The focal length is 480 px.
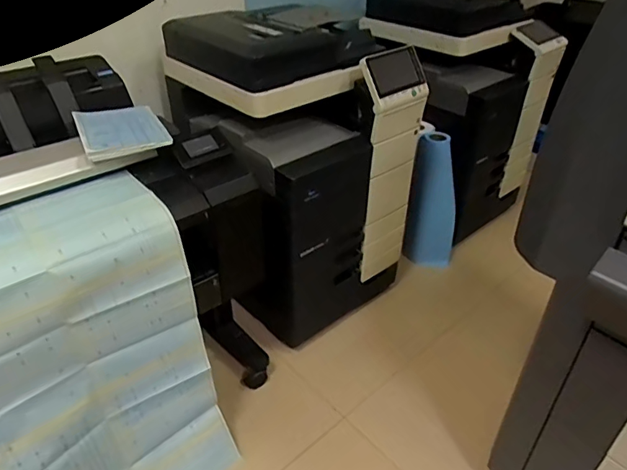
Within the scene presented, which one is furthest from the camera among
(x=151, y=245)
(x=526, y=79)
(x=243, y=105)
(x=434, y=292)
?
(x=526, y=79)

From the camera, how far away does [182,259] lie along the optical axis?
123.1 centimetres

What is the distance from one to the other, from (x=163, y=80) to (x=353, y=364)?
1.439 meters

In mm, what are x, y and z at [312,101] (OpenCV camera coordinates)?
(-2, -479, 1701)

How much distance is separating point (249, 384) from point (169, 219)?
2.869 feet

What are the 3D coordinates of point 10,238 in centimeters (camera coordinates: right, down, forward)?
(-68.1, 0.7, 106.6)

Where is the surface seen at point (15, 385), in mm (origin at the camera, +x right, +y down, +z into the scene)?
(-674, 342, 1077)

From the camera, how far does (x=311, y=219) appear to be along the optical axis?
165.2 cm

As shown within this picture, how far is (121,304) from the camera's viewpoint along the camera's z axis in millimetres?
1176

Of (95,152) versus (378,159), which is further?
(378,159)

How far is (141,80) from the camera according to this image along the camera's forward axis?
6.586ft

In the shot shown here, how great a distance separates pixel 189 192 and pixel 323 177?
18.87 inches

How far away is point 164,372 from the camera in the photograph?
1348 mm

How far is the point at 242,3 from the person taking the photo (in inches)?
82.40

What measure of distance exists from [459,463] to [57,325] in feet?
4.161

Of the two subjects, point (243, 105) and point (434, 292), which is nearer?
point (243, 105)

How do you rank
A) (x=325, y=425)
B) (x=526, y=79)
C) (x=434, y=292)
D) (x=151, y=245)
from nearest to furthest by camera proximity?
(x=151, y=245) < (x=325, y=425) < (x=434, y=292) < (x=526, y=79)

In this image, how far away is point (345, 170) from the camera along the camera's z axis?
165.8 cm

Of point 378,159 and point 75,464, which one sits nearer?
point 75,464

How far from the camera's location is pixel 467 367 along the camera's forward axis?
1983 millimetres

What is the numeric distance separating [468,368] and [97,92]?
174.0 cm

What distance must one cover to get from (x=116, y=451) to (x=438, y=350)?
132.3 centimetres

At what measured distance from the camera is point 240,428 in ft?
5.408
